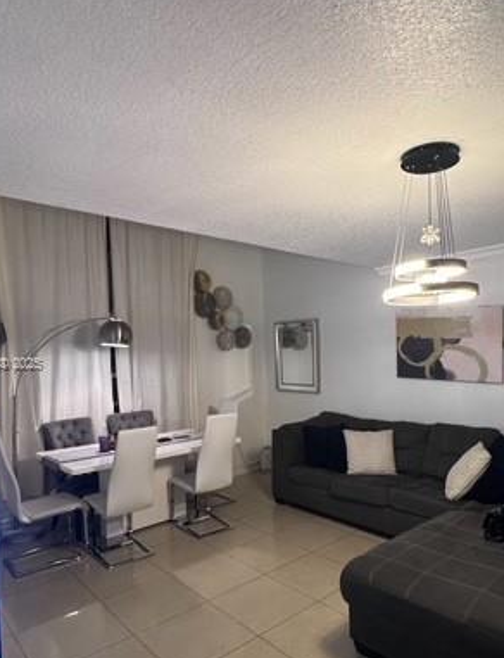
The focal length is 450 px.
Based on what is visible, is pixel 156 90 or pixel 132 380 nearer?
pixel 156 90

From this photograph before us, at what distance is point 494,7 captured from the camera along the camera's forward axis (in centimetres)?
119

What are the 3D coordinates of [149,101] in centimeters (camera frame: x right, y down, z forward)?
(-34, -75, 160)

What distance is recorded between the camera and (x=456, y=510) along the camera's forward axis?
292 cm

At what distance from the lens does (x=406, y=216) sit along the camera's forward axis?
294 cm

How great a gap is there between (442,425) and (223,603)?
2396 mm

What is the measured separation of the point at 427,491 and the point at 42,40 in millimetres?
3480

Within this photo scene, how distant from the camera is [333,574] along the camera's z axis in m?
2.91

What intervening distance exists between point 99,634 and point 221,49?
275cm

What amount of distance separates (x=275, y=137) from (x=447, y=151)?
74 centimetres

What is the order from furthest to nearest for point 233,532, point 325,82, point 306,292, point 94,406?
point 306,292 > point 94,406 > point 233,532 > point 325,82

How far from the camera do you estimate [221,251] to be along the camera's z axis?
554 centimetres

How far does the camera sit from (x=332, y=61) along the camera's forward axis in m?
1.40

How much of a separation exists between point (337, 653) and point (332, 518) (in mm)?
1802

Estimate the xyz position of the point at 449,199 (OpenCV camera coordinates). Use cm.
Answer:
(114, -73, 263)

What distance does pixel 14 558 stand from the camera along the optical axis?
3309 mm

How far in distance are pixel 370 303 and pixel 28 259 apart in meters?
3.26

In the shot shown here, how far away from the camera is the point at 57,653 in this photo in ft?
7.30

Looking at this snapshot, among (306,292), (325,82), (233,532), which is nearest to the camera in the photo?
(325,82)

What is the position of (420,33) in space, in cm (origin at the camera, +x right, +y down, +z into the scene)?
(46, -79, 129)

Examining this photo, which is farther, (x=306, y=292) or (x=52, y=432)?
(x=306, y=292)

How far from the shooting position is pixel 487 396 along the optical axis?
376 centimetres

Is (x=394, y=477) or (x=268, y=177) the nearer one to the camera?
(x=268, y=177)
